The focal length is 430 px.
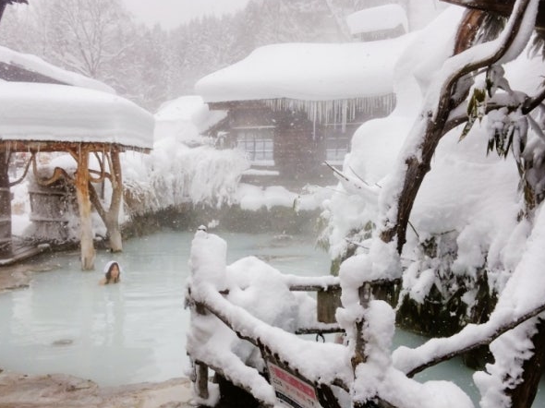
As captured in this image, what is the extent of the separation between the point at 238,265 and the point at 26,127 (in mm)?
6362

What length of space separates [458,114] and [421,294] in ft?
9.56

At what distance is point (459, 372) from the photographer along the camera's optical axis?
494 cm

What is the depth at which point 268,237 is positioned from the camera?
604 inches

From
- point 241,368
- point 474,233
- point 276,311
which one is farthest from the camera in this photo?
point 474,233

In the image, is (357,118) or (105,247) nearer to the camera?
(105,247)

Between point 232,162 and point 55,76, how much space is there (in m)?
8.98

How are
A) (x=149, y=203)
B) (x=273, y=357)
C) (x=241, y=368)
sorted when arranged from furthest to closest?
(x=149, y=203) > (x=241, y=368) > (x=273, y=357)

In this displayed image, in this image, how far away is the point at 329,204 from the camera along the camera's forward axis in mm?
7697

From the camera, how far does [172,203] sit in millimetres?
16356

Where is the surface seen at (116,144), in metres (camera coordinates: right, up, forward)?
(-3.43, 1.30, 9.44)

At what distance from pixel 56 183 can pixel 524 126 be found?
42.2ft

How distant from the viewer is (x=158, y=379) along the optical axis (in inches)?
179

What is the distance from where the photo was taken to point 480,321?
183 inches

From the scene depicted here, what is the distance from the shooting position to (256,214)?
16488mm

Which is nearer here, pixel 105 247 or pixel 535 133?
pixel 535 133

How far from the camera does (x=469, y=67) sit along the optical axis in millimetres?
2711

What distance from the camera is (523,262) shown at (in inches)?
69.0

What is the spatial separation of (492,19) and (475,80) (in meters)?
1.02

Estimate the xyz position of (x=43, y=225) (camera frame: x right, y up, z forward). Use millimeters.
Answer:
(-7015, -670, 12996)

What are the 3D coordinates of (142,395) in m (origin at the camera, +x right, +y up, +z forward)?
(-1.18, -1.75, 3.81)

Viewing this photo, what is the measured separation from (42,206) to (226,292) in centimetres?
1161

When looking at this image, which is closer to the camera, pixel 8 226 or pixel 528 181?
pixel 528 181
